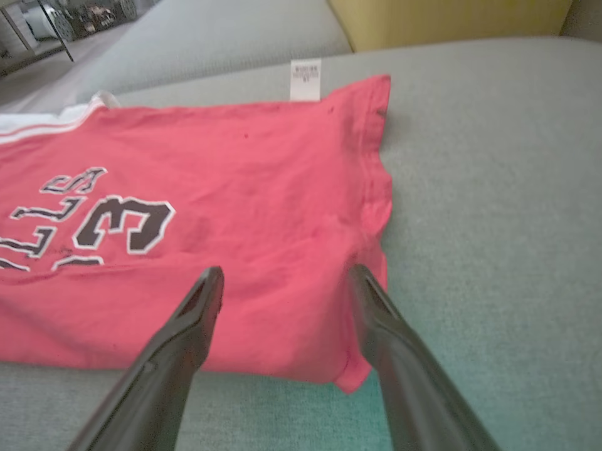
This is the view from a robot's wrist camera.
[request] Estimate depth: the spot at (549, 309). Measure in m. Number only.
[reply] 0.153
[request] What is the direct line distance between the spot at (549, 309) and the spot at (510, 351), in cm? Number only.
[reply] 3.1
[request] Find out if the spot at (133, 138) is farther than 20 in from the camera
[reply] no
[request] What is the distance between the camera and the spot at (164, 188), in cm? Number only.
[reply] 22.7
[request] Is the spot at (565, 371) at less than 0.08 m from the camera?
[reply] no
